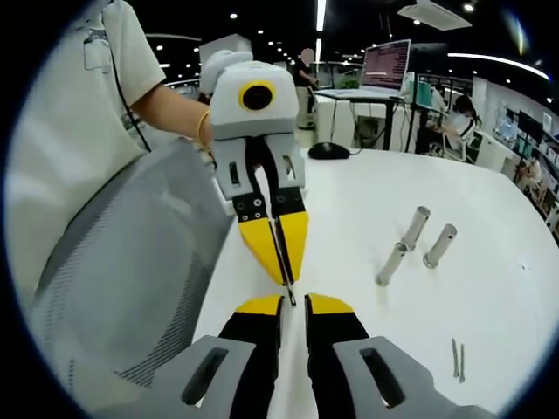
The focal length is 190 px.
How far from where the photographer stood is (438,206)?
0.282 metres

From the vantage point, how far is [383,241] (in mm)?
237

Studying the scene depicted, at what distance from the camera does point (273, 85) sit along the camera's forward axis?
4.34 inches

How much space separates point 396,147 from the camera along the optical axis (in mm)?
1720

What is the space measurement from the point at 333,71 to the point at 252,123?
5593 millimetres

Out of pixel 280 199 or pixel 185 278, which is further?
pixel 185 278

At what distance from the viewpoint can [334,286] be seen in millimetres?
194

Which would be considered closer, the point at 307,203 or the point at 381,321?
the point at 381,321

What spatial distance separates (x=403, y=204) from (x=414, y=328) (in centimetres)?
22.8

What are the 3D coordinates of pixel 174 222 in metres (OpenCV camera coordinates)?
(-0.157, 0.012, 0.221)

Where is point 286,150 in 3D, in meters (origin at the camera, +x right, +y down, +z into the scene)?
(-0.001, -0.054, 0.153)

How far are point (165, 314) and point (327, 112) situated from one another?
206.3cm

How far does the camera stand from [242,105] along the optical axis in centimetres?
11.8

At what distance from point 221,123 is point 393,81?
66.5 centimetres

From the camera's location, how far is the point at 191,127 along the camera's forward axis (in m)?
0.212

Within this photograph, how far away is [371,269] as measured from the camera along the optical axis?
20.6 cm

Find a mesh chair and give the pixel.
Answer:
(132, 288)

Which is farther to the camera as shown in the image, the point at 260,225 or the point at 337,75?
the point at 337,75
